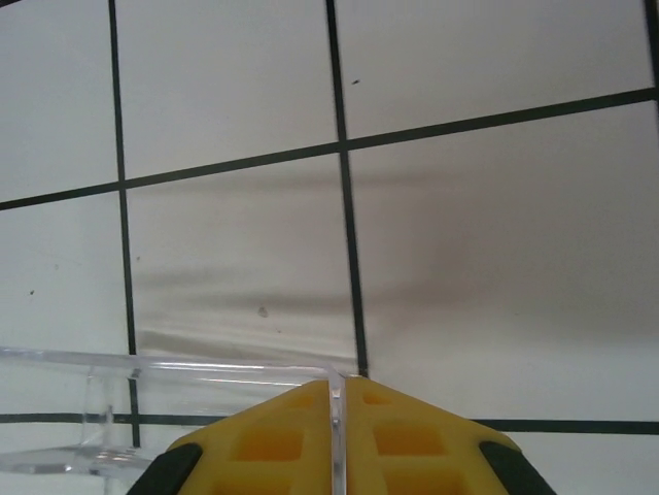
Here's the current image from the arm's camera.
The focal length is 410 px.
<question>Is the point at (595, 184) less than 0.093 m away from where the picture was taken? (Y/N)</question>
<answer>N</answer>
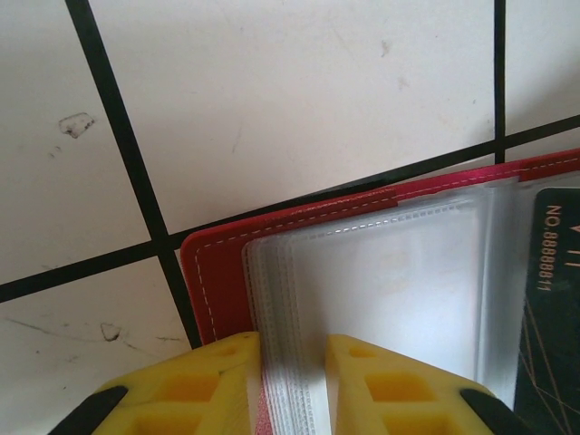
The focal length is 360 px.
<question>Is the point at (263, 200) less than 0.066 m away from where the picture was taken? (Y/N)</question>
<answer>N</answer>
